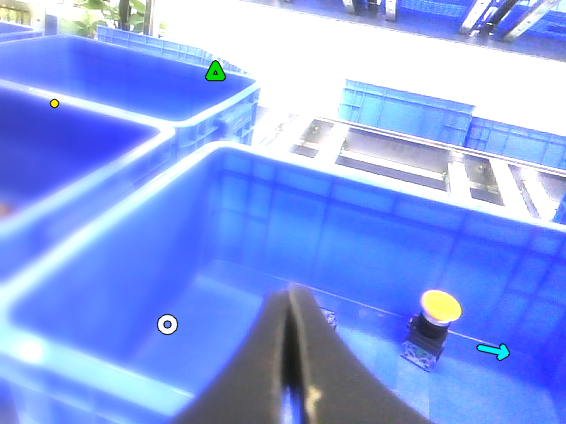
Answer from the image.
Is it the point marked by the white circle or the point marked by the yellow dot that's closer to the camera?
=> point marked by the white circle
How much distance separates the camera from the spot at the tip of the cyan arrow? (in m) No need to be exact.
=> 0.46
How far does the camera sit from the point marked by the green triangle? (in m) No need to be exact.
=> 0.75
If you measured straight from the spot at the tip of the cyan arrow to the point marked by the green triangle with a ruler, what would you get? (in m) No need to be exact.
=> 0.60
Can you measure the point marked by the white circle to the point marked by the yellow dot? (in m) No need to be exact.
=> 0.28
